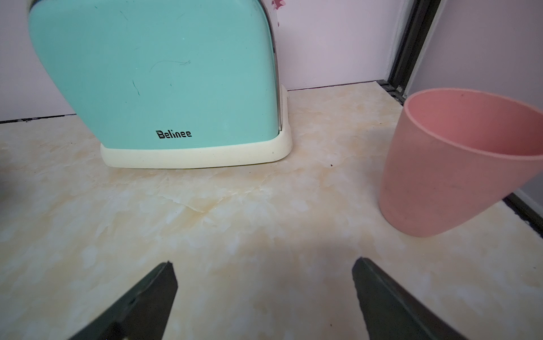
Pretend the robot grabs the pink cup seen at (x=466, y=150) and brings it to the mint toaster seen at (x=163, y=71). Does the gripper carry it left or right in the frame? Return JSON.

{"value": "left"}

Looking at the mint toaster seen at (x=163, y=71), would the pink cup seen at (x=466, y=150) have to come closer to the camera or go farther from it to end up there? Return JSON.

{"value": "farther"}

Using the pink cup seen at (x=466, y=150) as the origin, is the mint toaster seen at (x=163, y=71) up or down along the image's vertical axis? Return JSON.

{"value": "up"}

